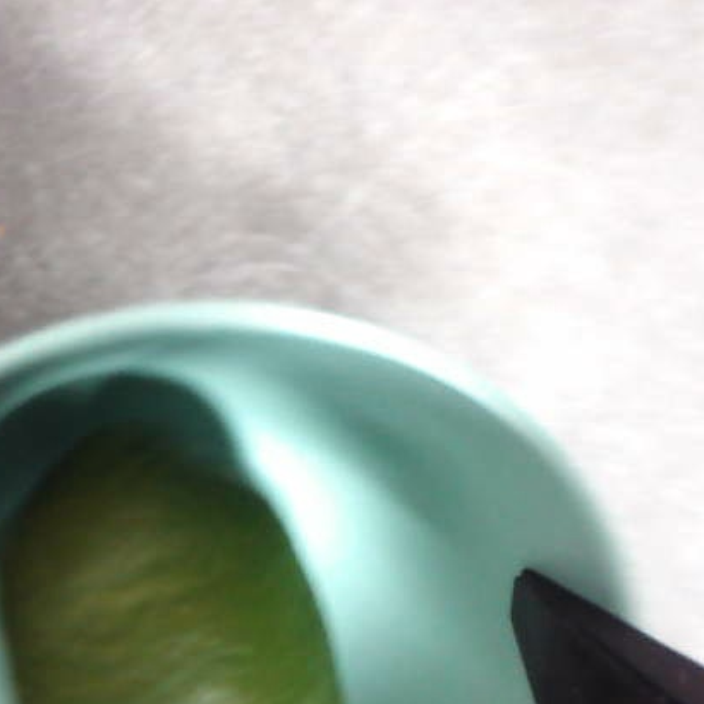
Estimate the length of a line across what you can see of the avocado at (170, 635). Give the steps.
Actual size ≈ 4.7 cm
Edge pixels: (11, 657), (319, 615)
Size in pixels = sqrt((319 - 11)^2 + (657 - 615)^2) = 311 px
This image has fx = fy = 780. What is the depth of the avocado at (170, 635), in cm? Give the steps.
Distance from the camera = focal length * actual size / size in pixels = 780 * 4.7 / 311 = 11.8 cm
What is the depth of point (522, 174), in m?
0.157
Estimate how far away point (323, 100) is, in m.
0.147
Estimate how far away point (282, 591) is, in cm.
12.0
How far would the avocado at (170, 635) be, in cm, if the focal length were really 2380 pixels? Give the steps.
Distance from the camera = focal length * actual size / size in pixels = 2380 * 4.7 / 311 = 36.0 cm
